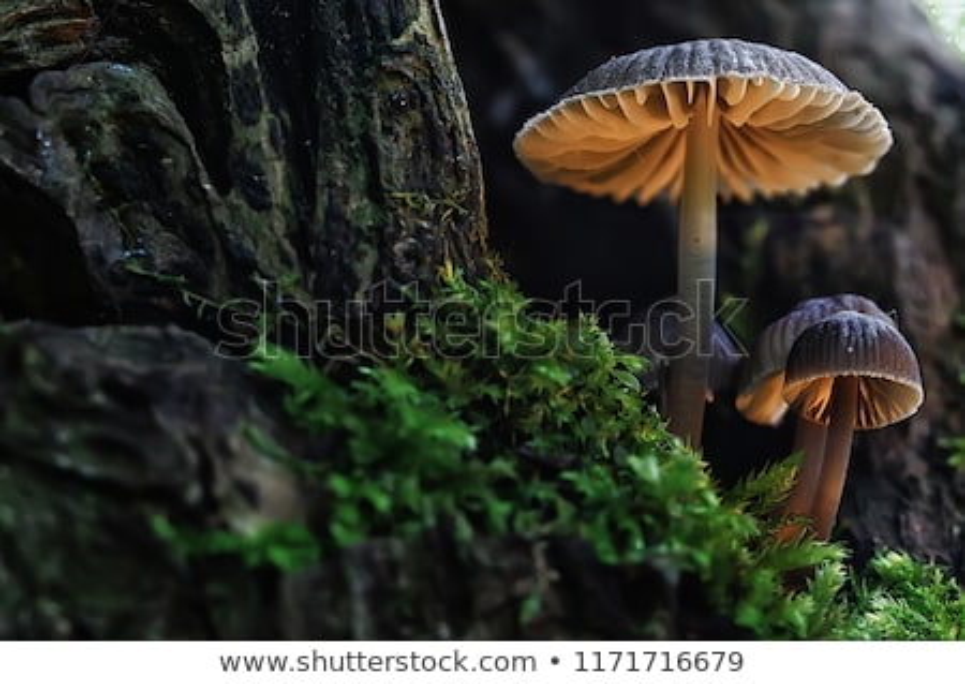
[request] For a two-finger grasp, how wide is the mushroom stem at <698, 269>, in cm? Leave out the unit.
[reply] 0.3
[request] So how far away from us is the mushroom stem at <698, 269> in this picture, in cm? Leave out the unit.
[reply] 11.0
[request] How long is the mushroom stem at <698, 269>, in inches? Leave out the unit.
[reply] 1.1
